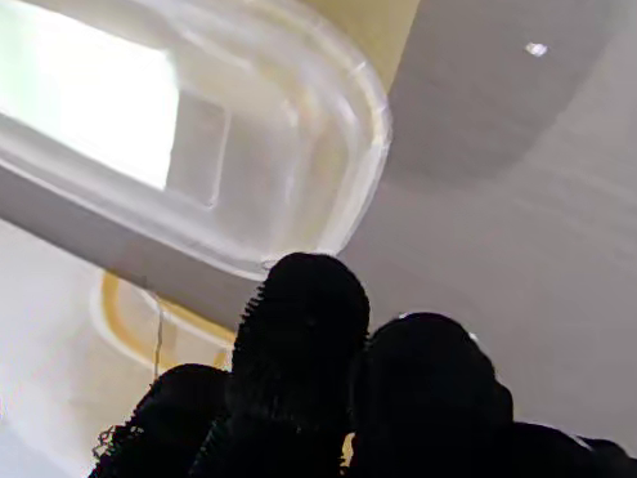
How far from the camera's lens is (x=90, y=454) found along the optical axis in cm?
35.3

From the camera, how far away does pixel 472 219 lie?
28.1 centimetres

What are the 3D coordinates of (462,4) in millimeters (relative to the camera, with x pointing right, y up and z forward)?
(37, 63, 208)

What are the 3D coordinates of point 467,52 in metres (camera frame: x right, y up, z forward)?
(0.041, 0.053, 0.220)

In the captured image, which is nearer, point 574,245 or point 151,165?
point 151,165

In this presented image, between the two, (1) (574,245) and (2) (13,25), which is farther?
(1) (574,245)

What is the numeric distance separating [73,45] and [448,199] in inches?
5.93

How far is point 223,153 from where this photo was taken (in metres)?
0.191

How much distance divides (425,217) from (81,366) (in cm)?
21.2

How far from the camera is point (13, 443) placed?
34.6cm

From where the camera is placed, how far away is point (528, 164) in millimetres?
247

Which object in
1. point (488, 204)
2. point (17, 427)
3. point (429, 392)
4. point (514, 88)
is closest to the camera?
point (429, 392)

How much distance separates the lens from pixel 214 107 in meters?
0.177

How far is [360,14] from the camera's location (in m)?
0.160

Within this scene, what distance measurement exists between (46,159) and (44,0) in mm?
69

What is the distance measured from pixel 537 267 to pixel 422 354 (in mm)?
191

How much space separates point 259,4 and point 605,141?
0.125 metres

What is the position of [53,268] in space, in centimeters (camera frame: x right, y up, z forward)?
(-16.7, -1.8, 42.3)

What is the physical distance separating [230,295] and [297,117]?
250 mm

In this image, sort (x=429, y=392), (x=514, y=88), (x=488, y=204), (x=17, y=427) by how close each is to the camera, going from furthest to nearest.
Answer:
1. (x=17, y=427)
2. (x=488, y=204)
3. (x=514, y=88)
4. (x=429, y=392)

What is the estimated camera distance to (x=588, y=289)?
288mm

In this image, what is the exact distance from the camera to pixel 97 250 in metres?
0.426

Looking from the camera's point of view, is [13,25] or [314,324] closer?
[314,324]
